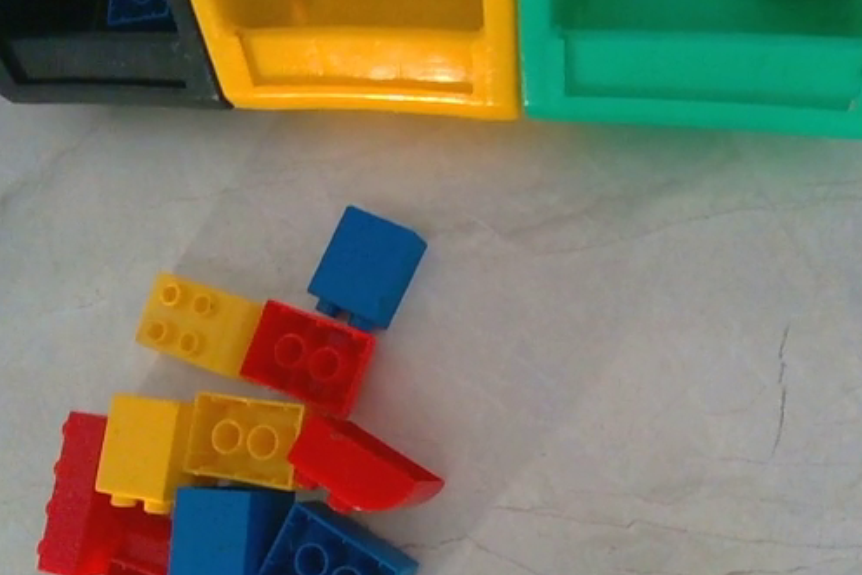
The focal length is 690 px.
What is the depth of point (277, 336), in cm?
26.1
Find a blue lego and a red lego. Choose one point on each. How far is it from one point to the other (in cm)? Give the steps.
Blue lego: at (371, 259), depth ~ 26.2 cm
Red lego: at (306, 355), depth ~ 25.8 cm
Offset across the image ~ 4.4 cm
Depth offset = 26.2 - 25.8 = 0.4 cm
Distance = sqrt(offset across the image**2 + depth offset**2) = sqrt(4.4**2 + 0.4**2) = 4.4 cm
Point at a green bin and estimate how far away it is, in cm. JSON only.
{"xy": [793, 51], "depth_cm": 20.4}
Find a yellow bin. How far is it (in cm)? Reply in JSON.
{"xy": [348, 39], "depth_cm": 24.1}
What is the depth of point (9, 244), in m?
0.329
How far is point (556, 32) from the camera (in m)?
0.216
